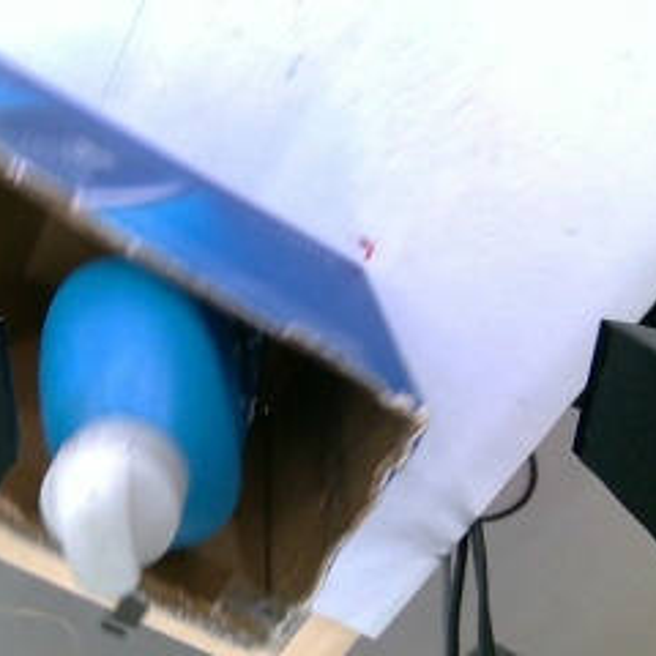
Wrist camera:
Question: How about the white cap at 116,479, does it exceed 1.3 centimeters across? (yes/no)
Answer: yes

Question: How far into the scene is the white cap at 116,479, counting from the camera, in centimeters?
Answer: Approximately 12.8 centimeters.

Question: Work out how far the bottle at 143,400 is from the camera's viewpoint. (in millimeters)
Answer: The depth is 148 millimeters.

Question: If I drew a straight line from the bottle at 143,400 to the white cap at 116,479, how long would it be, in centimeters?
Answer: Around 2.5 centimeters, point to point.

